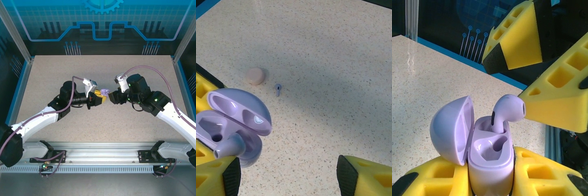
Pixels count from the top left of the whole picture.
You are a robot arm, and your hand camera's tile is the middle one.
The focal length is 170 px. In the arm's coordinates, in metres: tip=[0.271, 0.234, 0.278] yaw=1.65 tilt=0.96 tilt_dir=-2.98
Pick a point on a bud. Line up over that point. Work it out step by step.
Bud: at (229, 147)
Going straight down, the gripper lands at: (305, 184)
Offset right in the image ≈ -0.031 m
Offset up in the image ≈ 0.007 m
Image right, in the arm's axes = (cos(yaw), sin(yaw)) = (cos(1.65), sin(1.65)) = (-0.079, 0.997)
Image up, in the arm's axes = (-sin(yaw), cos(yaw)) = (-0.997, -0.079)
Move = offset right × image right + offset up × image up = -0.031 × (-0.079, 0.997) + 0.007 × (-0.997, -0.079) = (-0.005, -0.031) m
New position = tip + move = (0.271, 0.234) + (-0.005, -0.031) = (0.266, 0.203) m
Length of the move = √((-0.005)² + (-0.031)²) = 0.031 m
Lined up before the move (within 0.02 m)? 0.031 ≥ 0.02, so no
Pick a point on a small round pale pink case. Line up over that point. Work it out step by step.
Small round pale pink case: at (255, 75)
Going straight down, the gripper lands at: (305, 184)
Offset right in the image ≈ -0.111 m
Offset up in the image ≈ 0.249 m
Image right, in the arm's axes = (cos(yaw), sin(yaw)) = (cos(1.65), sin(1.65)) = (-0.079, 0.997)
Image up, in the arm's axes = (-sin(yaw), cos(yaw)) = (-0.997, -0.079)
Move = offset right × image right + offset up × image up = -0.111 × (-0.079, 0.997) + 0.249 × (-0.997, -0.079) = (-0.239, -0.130) m
New position = tip + move = (0.271, 0.234) + (-0.239, -0.130) = (0.032, 0.104) m
Length of the move = √((-0.239)² + (-0.130)²) = 0.272 m
Lined up before the move (within 0.02 m)? 0.272 ≥ 0.02, so no
